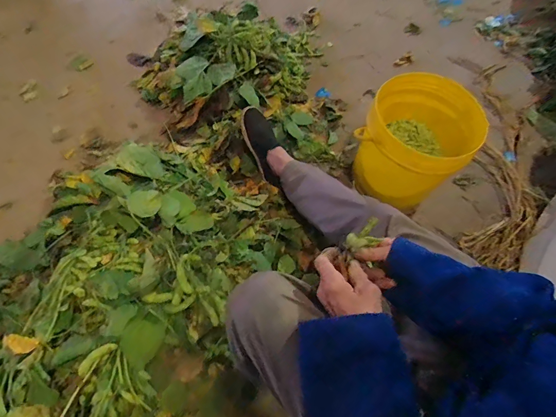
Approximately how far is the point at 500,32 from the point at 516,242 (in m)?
0.920

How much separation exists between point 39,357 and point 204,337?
26.6 cm

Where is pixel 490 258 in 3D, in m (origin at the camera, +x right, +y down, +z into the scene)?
(0.539, 0.126, 0.864)

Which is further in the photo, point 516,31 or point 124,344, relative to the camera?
point 516,31

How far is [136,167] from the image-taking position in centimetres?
84.0

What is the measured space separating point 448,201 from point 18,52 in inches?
59.10

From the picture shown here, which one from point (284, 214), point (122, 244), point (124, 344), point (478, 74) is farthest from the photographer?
point (478, 74)

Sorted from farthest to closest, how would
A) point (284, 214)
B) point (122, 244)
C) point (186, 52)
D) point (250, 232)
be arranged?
point (186, 52) → point (284, 214) → point (250, 232) → point (122, 244)

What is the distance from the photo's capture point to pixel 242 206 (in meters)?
0.751

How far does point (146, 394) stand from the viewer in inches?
22.01

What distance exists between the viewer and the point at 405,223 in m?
0.604

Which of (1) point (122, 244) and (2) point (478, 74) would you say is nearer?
(1) point (122, 244)

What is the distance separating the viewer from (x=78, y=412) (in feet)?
1.732

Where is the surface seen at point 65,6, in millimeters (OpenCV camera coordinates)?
(-858, -815, 1378)

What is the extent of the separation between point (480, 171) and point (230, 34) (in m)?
0.838

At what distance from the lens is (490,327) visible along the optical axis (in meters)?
0.414

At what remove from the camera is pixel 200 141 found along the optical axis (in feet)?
3.266

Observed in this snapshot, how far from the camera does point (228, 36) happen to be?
3.315 ft

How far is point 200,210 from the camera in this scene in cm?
74.7

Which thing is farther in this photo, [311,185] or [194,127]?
[194,127]

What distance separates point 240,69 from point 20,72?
29.76 inches

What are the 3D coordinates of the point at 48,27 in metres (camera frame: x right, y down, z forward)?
(-0.880, -0.693, 1.308)

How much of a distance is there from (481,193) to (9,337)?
43.90 inches
